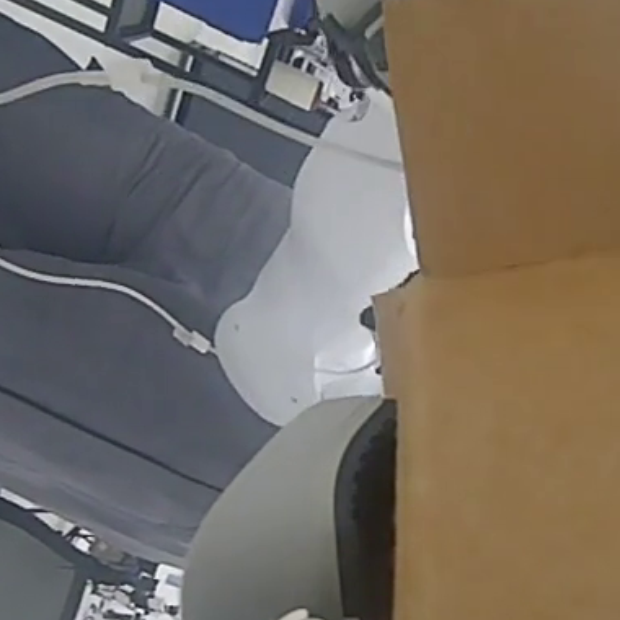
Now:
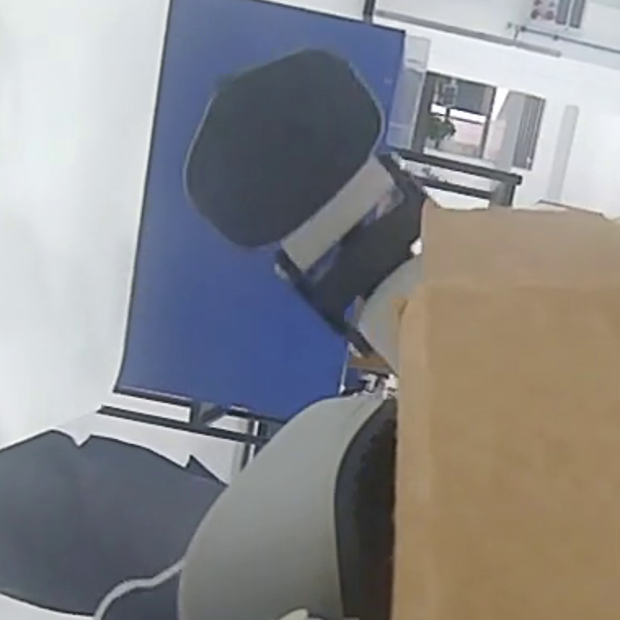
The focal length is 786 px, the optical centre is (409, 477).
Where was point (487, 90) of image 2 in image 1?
out of view
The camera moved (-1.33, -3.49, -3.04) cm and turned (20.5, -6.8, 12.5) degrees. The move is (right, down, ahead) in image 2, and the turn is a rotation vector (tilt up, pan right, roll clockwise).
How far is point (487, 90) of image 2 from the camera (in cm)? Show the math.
Match in image 1: out of view, so can't triangulate
Depth ≈ 623.8 cm
